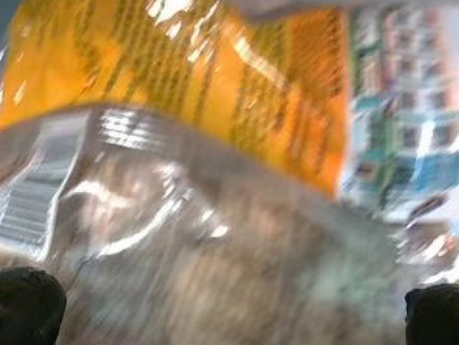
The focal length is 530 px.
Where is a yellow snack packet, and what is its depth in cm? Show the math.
Position in the image: (119, 22)
Edges: (11, 26), (348, 87)
Size in the image = √((348 − 11)² + (87 − 26)²) = 342 px
Real size ≈ 9.8 cm
Distance from the camera = focal length × real size / size in the image = 530 × 9.8 / 342 = 15.2 cm
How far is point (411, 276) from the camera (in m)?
0.127
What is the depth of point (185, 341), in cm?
11.0
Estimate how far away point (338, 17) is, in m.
0.156
